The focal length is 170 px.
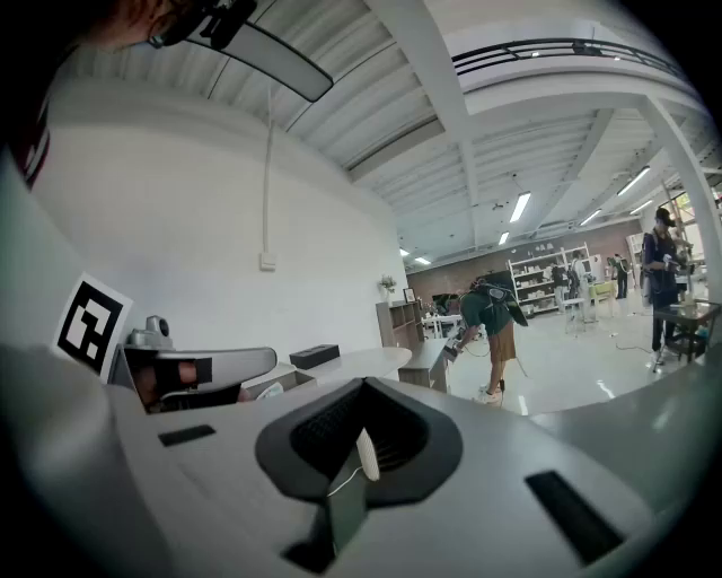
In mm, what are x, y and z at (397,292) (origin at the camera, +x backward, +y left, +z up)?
(-2032, -402, 13)

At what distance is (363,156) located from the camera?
5.020ft

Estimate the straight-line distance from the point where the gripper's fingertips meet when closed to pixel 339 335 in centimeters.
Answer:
109.6

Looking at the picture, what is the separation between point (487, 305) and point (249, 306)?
1.940 metres

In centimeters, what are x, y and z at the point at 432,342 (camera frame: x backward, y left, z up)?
(-198.2, -84.2, -59.9)

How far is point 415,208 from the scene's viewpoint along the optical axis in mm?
2647

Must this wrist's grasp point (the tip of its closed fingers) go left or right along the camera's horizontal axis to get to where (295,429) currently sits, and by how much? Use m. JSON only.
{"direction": "left", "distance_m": 0.020}

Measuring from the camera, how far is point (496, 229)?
11.113ft

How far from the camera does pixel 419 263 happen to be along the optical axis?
421.8 centimetres

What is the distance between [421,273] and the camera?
4.499 meters

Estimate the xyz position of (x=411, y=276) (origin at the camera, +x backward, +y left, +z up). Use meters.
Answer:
(-4.681, -1.317, 0.507)

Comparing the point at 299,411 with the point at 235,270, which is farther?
the point at 235,270

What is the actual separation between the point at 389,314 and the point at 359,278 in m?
0.423

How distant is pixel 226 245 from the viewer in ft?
2.220

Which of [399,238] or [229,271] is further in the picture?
[399,238]

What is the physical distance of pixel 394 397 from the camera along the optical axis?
0.255ft

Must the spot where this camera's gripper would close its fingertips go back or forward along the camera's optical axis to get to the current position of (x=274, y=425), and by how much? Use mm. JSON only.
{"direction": "back", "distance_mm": 53}

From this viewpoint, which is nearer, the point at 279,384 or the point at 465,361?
the point at 279,384

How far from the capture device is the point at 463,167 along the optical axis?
1.733m

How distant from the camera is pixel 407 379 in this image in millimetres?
1393

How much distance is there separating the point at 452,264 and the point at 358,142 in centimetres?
366.0

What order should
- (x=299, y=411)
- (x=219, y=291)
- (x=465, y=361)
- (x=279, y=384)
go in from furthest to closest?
(x=465, y=361) → (x=219, y=291) → (x=279, y=384) → (x=299, y=411)

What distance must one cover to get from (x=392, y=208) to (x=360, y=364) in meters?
2.479

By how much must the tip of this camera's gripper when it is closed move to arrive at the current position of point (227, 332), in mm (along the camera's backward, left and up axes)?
(-521, 599, -117)

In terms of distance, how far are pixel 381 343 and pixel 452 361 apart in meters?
0.943

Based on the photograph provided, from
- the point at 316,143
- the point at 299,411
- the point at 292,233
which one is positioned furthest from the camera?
the point at 316,143

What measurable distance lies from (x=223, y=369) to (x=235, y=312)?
74.7 centimetres
